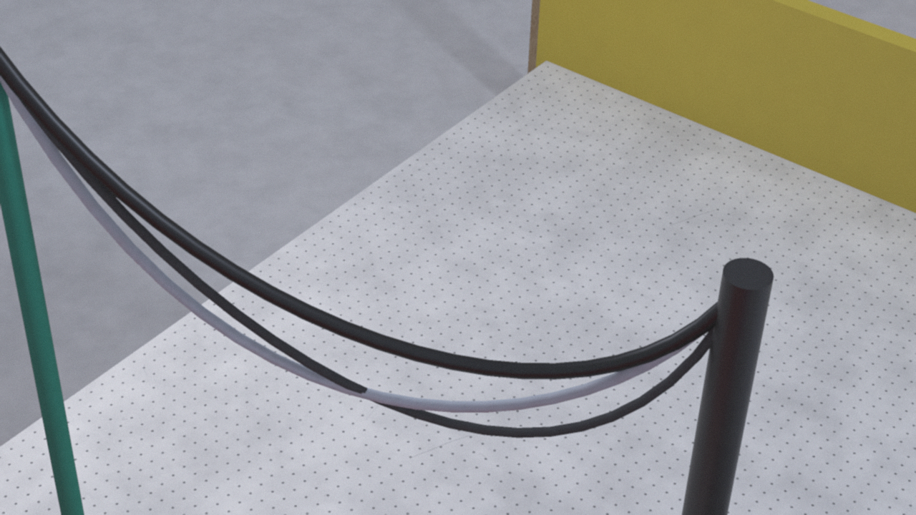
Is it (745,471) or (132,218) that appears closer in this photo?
(132,218)

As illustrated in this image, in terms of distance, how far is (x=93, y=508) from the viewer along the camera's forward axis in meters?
1.078

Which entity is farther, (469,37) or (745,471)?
(469,37)

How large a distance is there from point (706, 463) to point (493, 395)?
14.84 inches

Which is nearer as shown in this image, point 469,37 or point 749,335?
point 749,335

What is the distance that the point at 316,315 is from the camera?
2.639 feet

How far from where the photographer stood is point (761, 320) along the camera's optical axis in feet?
2.467

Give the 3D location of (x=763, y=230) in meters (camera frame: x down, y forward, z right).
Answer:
(-0.023, 1.342, 0.261)

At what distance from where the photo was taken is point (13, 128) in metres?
0.765

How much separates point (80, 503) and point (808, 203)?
0.717 meters

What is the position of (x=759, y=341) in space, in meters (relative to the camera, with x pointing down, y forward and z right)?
(0.041, 0.763, 0.146)

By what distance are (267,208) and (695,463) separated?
169.3 cm

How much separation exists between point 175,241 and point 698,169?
0.721m

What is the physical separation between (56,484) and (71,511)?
0.023 m

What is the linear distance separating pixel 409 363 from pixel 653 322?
199 mm

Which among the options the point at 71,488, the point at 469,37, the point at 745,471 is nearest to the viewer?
the point at 71,488

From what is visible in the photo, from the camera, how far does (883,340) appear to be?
1.235 metres

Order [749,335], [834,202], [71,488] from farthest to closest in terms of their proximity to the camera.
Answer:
[834,202]
[71,488]
[749,335]

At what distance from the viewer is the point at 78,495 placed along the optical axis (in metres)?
0.925

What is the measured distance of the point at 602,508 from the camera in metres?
1.090

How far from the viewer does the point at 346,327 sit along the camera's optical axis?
0.806m

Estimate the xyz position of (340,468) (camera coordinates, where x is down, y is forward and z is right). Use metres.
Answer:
(0.149, 1.113, -0.083)

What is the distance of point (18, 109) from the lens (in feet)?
2.469
